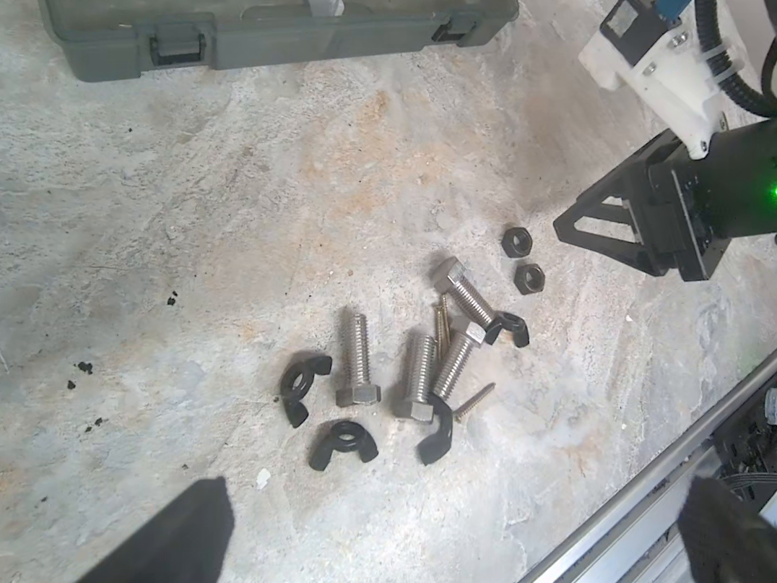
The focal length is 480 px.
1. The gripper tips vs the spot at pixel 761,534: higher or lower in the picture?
higher
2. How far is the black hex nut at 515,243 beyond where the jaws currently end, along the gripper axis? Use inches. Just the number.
10.8
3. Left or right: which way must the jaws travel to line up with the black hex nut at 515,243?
right
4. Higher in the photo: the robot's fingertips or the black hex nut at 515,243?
the black hex nut at 515,243
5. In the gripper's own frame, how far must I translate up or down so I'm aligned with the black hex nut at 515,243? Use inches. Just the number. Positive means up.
-3.7
